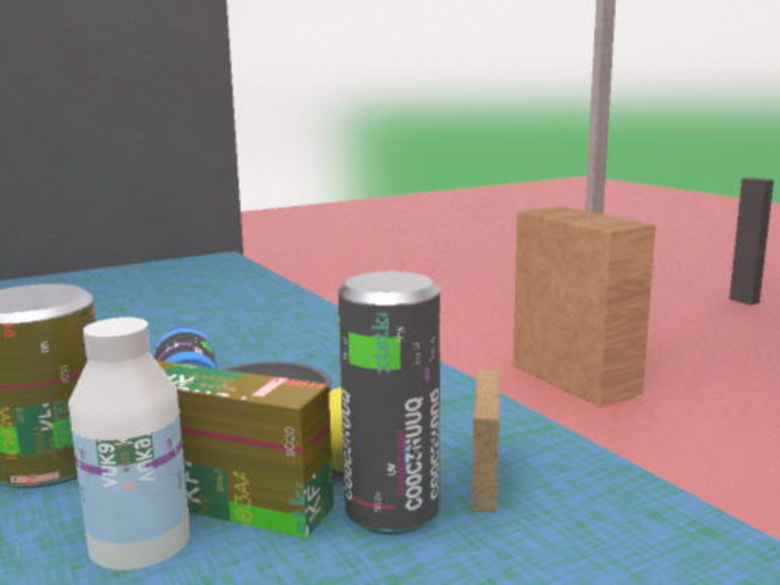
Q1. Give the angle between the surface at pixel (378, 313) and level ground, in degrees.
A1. 90°

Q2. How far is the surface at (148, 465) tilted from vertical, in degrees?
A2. 0°

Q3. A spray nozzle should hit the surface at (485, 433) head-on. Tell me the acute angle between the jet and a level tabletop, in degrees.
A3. 0°

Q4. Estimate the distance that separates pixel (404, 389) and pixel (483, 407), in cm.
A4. 6.5 centimeters

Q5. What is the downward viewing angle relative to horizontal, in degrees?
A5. 16°

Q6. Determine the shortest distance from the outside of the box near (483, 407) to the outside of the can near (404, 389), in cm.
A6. 1.8 centimeters

